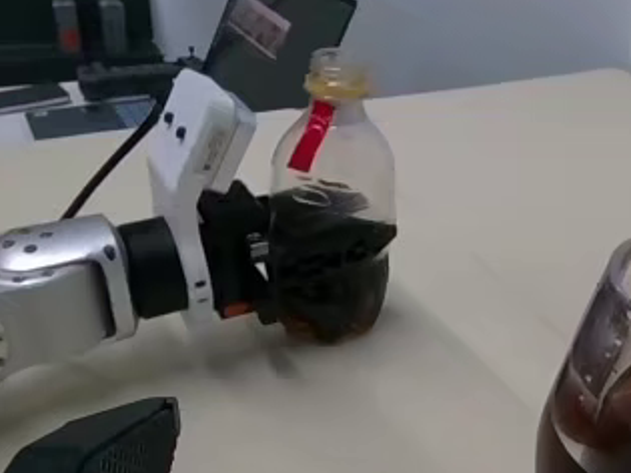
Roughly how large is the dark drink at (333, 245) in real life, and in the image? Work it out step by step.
Real span ~ 8.9 cm
Edges: (333, 187), (333, 341)
Apparent span = 341 - 187 = 154 px
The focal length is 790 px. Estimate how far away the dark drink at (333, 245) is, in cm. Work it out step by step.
Distance from the camera = focal length * real span / apparent span = 790 * 8.9 / 154 = 45.7 cm
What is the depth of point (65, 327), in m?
0.37
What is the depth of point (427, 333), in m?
0.48
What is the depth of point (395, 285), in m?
0.52
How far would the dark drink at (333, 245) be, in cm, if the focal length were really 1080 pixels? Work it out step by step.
Distance from the camera = focal length * real span / apparent span = 1080 * 8.9 / 154 = 62.4 cm
